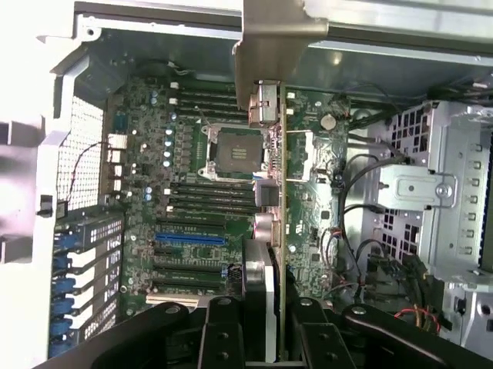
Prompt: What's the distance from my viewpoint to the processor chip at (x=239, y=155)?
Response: Roughly 0.394 m.

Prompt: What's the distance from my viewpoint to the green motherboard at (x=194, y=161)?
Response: Roughly 0.394 m.

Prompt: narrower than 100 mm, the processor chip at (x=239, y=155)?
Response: Yes.

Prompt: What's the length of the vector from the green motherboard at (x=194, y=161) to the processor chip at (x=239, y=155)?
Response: Just about 0.058 m.

